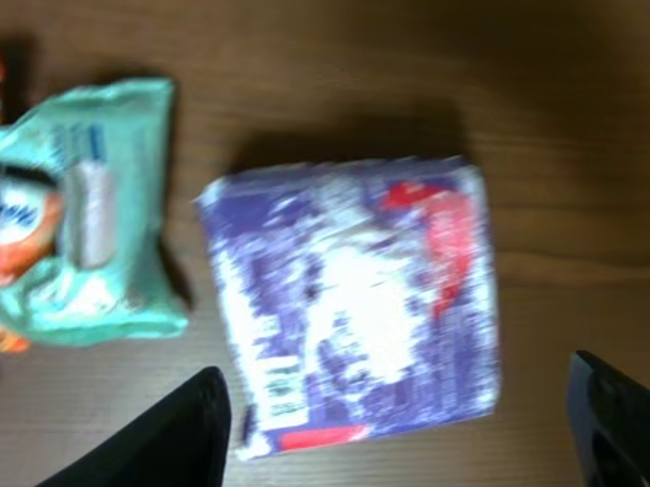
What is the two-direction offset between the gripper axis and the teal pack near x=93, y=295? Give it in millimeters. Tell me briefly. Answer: Shift 123 mm left and 36 mm down.
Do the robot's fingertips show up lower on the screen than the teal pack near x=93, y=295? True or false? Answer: True.
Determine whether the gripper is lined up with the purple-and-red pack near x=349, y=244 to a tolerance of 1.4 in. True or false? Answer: true
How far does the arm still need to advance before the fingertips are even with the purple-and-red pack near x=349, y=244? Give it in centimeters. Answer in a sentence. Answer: Counting only the direction the gripper points, the purple-and-red pack near x=349, y=244 is ahead of the jaw tips by 10.4 cm.
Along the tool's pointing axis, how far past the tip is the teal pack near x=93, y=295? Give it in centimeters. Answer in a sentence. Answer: Measured along the approach axis, the fingertips are short of the teal pack near x=93, y=295 by 9.4 cm.
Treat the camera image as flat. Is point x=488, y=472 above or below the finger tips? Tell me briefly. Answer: Point x=488, y=472 appears below the finger tips in the camera image.
